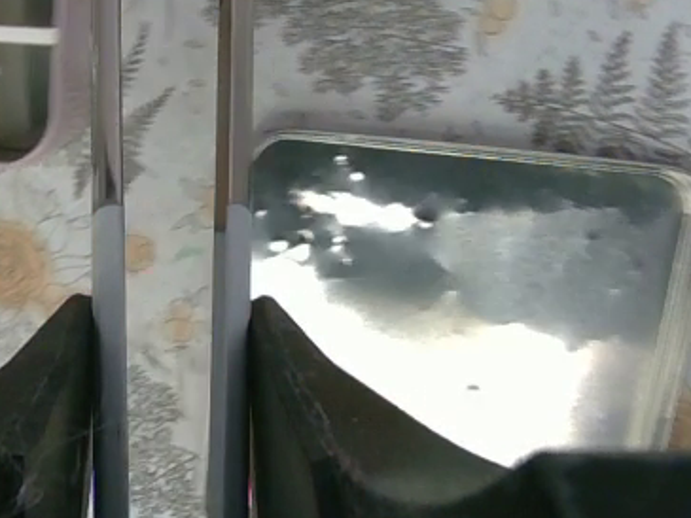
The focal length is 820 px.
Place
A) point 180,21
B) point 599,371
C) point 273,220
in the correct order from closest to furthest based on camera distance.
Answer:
point 180,21 < point 273,220 < point 599,371

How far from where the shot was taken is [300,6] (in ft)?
1.05

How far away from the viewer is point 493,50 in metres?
0.33

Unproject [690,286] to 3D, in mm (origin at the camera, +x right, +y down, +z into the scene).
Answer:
(134, 10, 362)

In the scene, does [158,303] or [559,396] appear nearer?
[158,303]

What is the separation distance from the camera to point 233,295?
0.13 meters

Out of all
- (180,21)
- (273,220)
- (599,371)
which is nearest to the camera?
(180,21)

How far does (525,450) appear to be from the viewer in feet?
1.24

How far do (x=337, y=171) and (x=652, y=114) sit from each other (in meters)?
0.12

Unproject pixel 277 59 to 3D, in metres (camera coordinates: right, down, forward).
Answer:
(-0.028, -0.080, 0.325)

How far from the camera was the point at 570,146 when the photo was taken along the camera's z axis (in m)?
0.34

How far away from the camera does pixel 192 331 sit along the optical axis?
0.35 metres

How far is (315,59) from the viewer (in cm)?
32.7

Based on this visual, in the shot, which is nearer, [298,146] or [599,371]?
[298,146]

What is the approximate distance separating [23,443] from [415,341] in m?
0.29

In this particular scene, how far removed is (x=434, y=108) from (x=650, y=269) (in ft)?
0.36

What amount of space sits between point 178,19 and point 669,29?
18.8cm

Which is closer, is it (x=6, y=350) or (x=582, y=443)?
(x=6, y=350)

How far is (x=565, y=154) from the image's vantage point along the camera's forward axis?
345mm

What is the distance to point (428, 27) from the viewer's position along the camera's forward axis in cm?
32.8

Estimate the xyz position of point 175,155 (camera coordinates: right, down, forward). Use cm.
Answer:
(-7.1, -4.3, 33.1)

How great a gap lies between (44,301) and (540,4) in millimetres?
236

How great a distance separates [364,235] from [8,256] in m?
0.15
